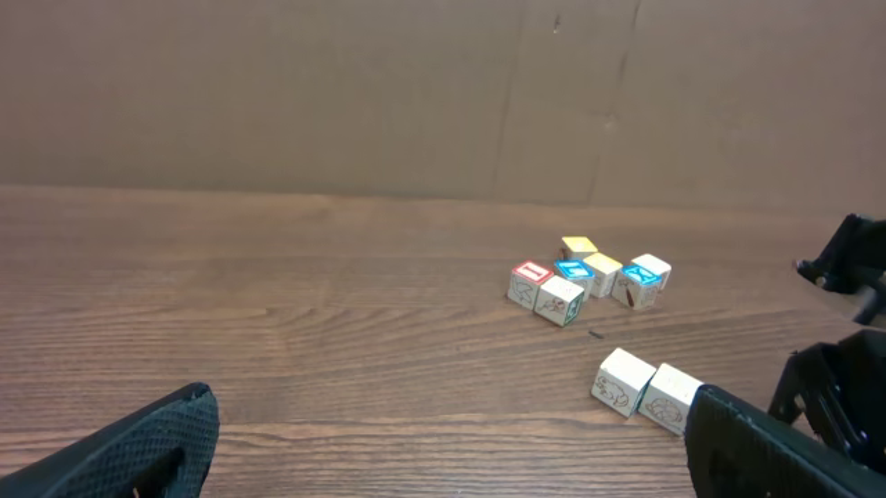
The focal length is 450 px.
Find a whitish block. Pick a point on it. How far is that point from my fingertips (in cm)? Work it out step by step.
Where the fingertips would meet: pixel (439, 409), depth ≈ 9.5 cm
Whitish block: pixel (626, 372), depth ≈ 31.4 cm
Forward = object depth - fingertip depth = 31.4 - 9.5 = 21.9 cm
Right of the fingertips ≈ 12.8 cm
Down from the fingertips ≈ 5.2 cm
Total distance = √(forward² + right² + down²) = √(21.9² + 12.8² + 5.2²) = 25.9 cm
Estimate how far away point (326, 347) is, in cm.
35.1
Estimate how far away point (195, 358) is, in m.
0.327
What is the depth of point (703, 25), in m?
0.557
